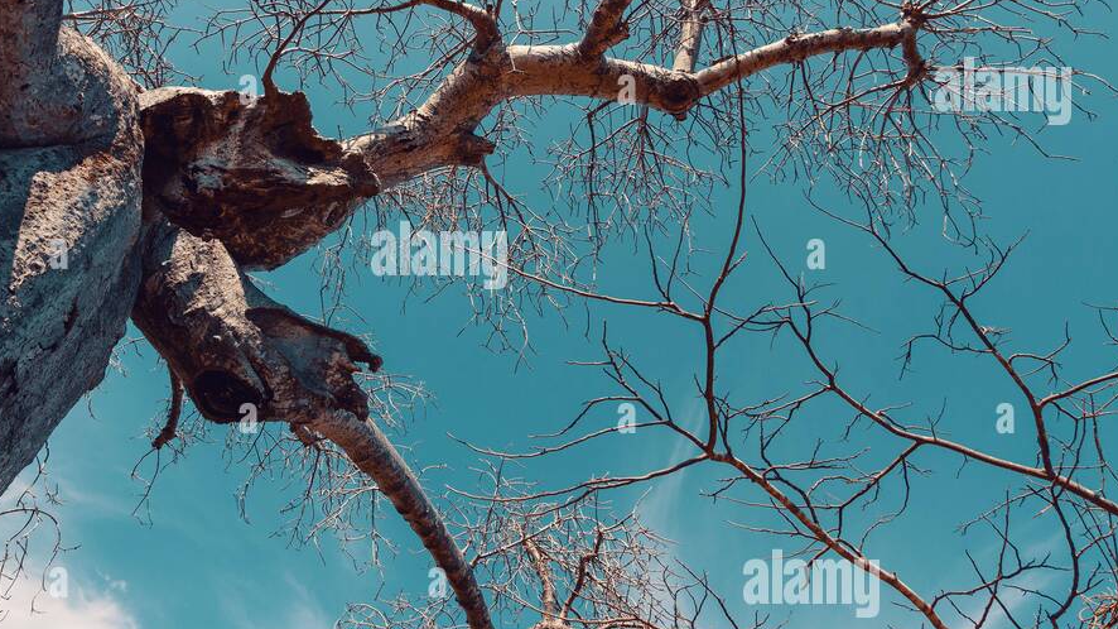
the thick branch near (582,81) depth estimate	3.94 m.
